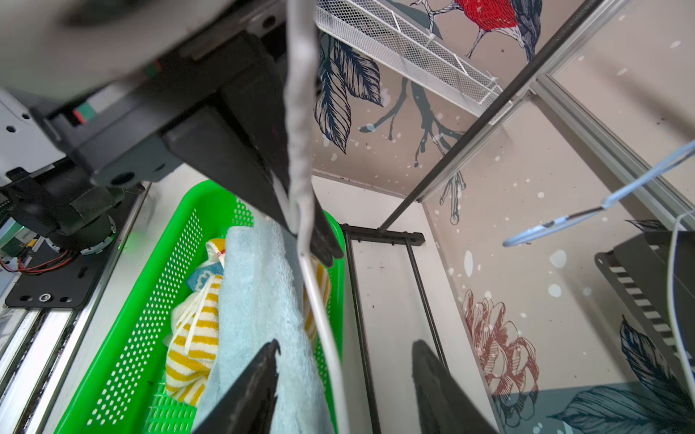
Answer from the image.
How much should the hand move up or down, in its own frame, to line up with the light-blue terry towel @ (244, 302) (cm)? 12 cm down
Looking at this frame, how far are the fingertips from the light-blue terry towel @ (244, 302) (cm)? 22 cm
